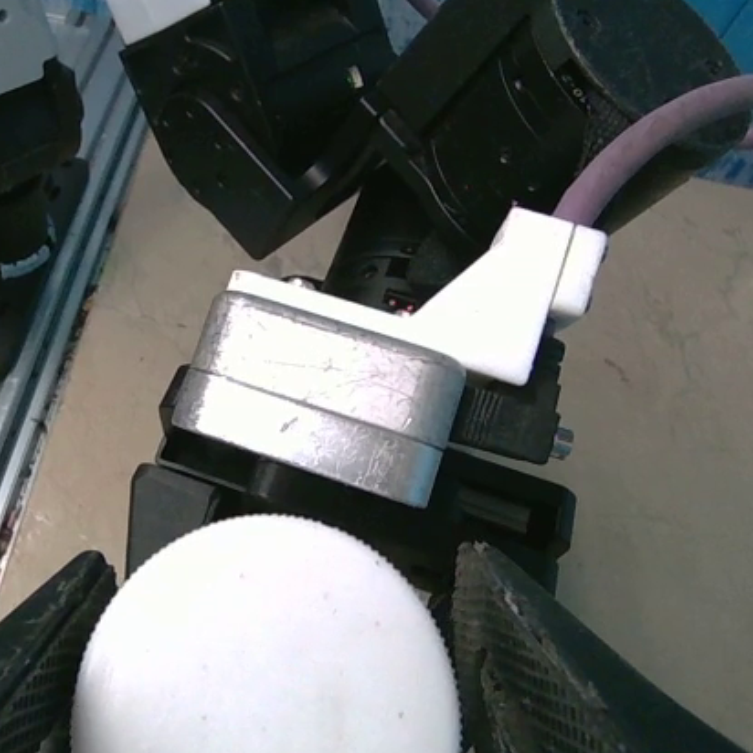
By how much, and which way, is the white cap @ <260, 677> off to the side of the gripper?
Maybe 0.003 m to the left.

